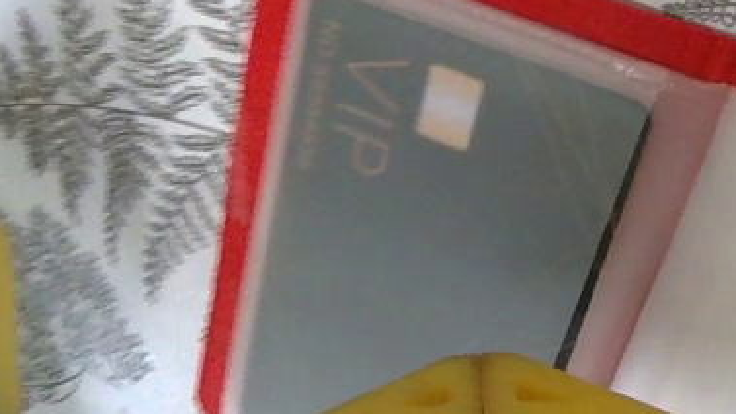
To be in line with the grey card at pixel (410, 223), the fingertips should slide 0.4 inches left.
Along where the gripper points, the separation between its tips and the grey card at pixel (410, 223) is 1.1 inches.
